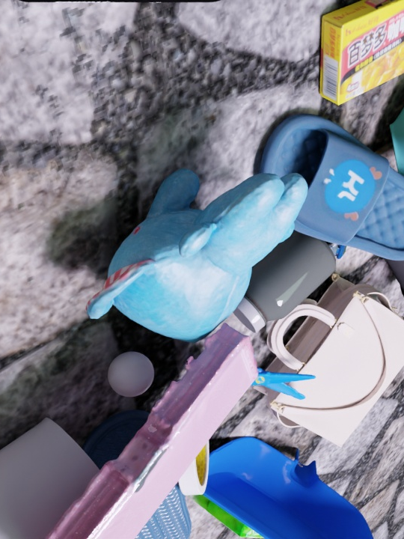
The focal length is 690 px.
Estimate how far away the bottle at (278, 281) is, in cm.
68.0
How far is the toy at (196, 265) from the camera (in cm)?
53.2
